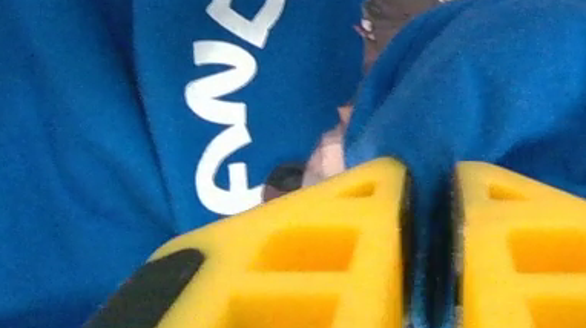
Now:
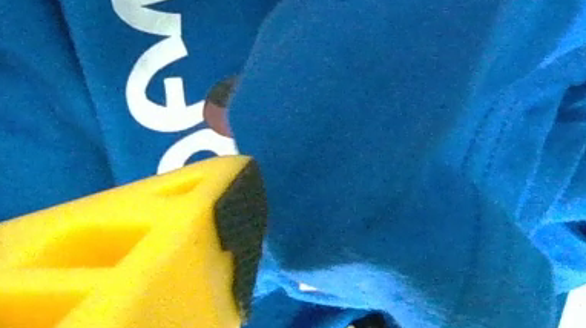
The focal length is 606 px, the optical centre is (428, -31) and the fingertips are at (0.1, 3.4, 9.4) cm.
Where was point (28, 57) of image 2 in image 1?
[114, 150]
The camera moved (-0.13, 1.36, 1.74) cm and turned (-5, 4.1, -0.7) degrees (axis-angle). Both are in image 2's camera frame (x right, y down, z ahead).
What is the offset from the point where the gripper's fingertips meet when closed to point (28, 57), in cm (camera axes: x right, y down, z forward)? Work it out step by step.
Same point in image 1: (114, 150)
Lens distortion: small
Without the rotation = (114, 150) rotated by (5, -4.1, 0.7) degrees = (63, 96)
Shift in y = 96 - 57 = 39 px
Pixels from centre = 96 - (-31) = 127 px
Depth = (focal length · move down - pixels from centre · move ahead) / shift = (606 · 1.36 - 127 · 1.74) / 39 = (824.16 - 220.98) / 39 = 603.18 / 39 = 15.5 cm
Right of the camera ≈ -10.4 cm
Down from the camera ≈ 2.3 cm
From the fingertips = (right, down, depth) - fingertips = (-10.4, 2.3, 15.5) - (0.1, 3.4, 9.4) = (-10.5, -1.1, 6.1) cm
If I closed now, would that point be between the fingertips? no
